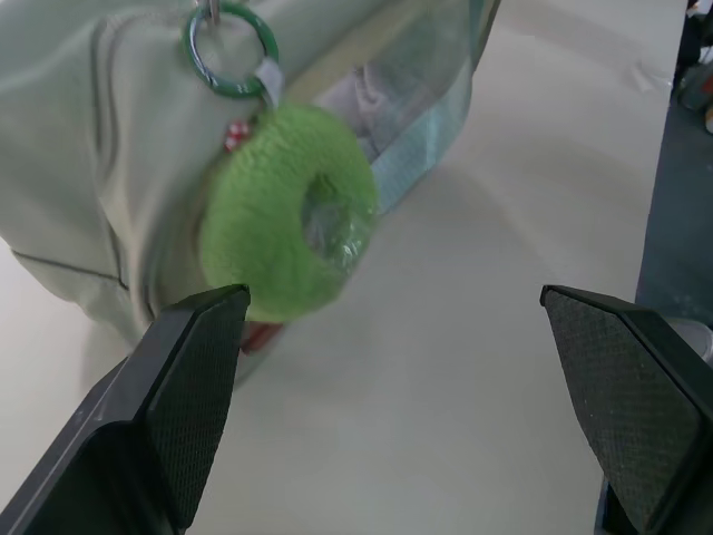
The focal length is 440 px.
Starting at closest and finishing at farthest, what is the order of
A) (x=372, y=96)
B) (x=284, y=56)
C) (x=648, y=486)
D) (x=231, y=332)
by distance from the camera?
1. (x=648, y=486)
2. (x=231, y=332)
3. (x=284, y=56)
4. (x=372, y=96)

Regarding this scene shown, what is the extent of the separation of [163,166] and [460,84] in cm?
19.5

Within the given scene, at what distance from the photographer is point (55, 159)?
0.12 m

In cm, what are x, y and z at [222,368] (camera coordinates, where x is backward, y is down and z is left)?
(-8.4, 1.9, 2.6)

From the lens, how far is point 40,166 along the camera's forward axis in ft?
0.40

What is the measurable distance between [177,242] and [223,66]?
0.05 metres

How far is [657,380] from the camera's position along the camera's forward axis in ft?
0.21

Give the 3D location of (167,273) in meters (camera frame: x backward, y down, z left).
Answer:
(-0.126, 0.001, 0.055)

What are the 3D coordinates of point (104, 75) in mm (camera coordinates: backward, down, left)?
(-111, -50, 65)

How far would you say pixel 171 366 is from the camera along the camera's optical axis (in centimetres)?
6.5

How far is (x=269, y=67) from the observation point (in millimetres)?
122

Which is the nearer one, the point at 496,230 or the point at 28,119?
the point at 28,119

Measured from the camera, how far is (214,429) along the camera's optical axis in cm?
7.9

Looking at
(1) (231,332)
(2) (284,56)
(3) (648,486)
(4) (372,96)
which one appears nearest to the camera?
(3) (648,486)

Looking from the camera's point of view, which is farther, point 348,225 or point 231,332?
point 348,225

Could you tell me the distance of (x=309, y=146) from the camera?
0.414 feet

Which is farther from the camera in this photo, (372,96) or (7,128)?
(372,96)

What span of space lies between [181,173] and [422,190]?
216 millimetres

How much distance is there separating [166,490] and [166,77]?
0.320ft

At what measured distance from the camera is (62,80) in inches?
4.38

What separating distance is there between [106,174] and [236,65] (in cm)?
4.7

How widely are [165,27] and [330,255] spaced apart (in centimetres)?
7.8

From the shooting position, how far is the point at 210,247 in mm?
115
